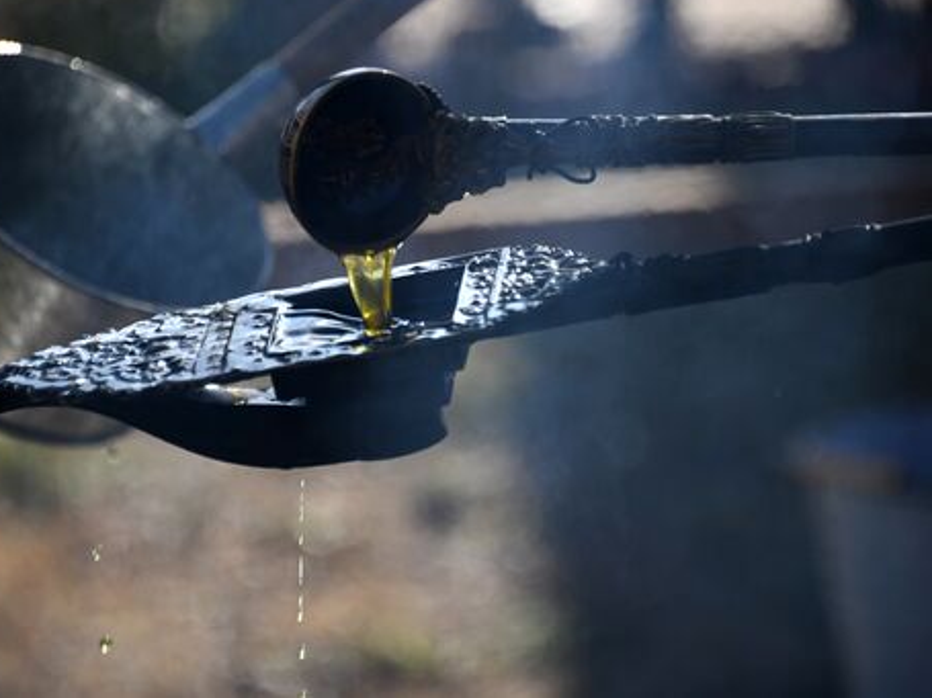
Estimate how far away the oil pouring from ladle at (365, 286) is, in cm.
546.2
